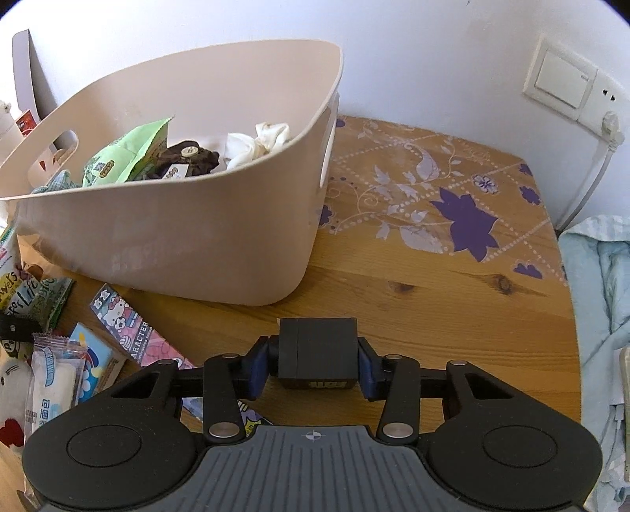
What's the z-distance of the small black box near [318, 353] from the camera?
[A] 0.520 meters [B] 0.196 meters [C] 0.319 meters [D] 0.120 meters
[D]
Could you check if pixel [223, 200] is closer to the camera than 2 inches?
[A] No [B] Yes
[A]
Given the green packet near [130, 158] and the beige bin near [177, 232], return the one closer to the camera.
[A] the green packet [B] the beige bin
[B]
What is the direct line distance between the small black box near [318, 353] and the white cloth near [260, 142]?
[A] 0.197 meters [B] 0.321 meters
[A]
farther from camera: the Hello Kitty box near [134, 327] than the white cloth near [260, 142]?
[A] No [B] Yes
[A]
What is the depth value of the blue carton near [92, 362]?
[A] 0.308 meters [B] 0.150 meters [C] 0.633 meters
[B]
